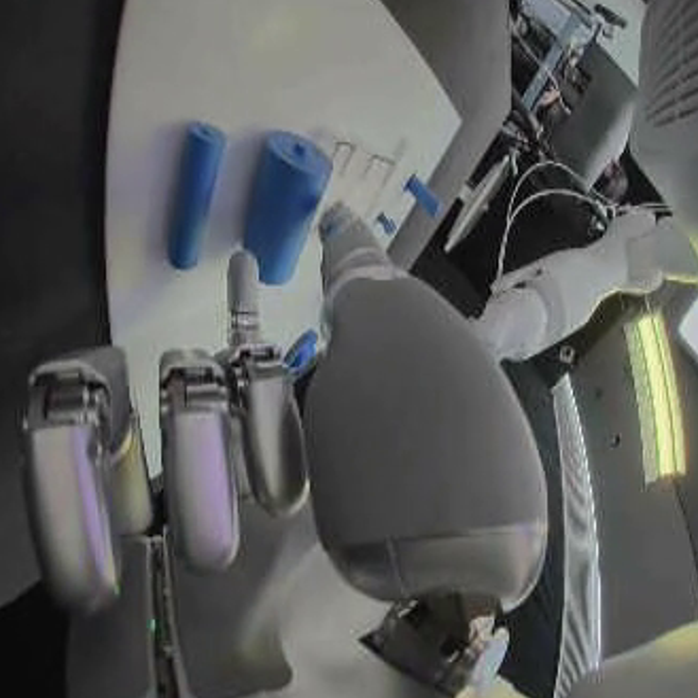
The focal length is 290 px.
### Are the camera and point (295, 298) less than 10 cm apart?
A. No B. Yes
A.

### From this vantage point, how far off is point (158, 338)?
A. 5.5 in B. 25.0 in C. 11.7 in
A.

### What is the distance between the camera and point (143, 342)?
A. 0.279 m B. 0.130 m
B.

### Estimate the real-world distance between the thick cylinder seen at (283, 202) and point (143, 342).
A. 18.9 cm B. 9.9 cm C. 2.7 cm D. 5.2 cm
B.

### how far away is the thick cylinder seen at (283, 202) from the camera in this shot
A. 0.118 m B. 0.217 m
A.

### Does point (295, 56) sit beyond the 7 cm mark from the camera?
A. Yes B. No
A.

